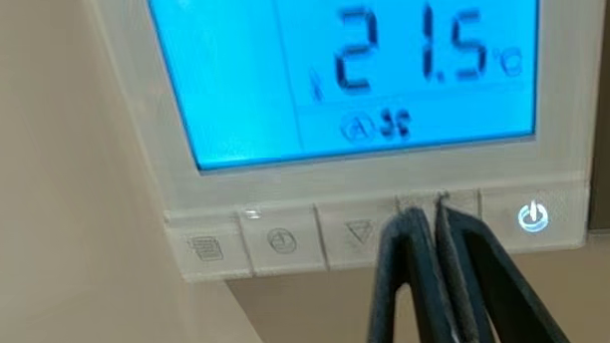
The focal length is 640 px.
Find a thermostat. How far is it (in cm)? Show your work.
Location: (351, 40)
Endpoints: (123, 91), (596, 91)
Span in the image = 596 − 123 = 473 px
True span ≈ 8.7 cm
Depth = focal length × true span / span in the image = 640 × 8.7 / 473 = 11.8 cm
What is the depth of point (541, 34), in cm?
11.1
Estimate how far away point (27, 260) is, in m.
0.17
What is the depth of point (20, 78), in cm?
14.0
